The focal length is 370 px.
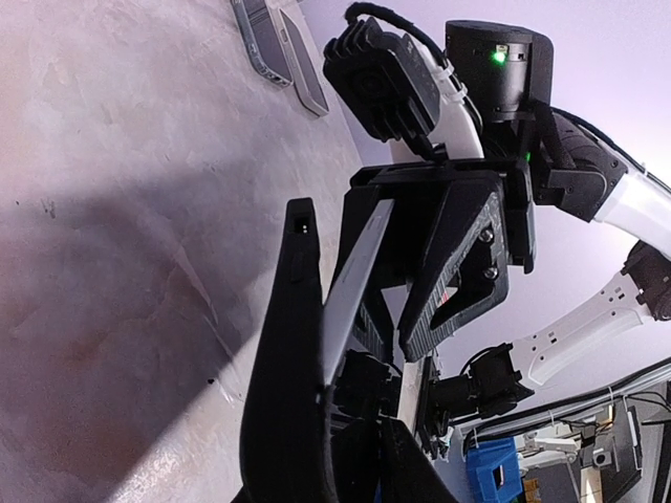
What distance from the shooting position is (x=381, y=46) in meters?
0.121

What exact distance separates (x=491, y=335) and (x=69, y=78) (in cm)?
74.9

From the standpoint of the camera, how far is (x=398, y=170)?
190 mm

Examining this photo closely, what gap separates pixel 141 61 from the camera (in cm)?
15.8

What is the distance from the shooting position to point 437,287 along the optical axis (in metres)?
0.136

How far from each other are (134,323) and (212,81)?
0.576ft

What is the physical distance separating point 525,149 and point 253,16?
0.275 meters

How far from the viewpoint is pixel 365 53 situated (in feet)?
0.411

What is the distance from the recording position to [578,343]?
419mm

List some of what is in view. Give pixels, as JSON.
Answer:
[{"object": "pale grey phone case", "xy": [354, 275]}]

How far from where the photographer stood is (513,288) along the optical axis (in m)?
0.654

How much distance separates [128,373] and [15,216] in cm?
6.5

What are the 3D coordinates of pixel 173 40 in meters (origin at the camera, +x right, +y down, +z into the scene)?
(-0.102, -0.133, 0.190)

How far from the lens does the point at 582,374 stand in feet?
2.090

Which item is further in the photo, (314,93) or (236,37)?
(314,93)

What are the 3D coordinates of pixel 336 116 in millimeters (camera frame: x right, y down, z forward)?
(-1, -205, 537)

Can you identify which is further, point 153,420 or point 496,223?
point 496,223
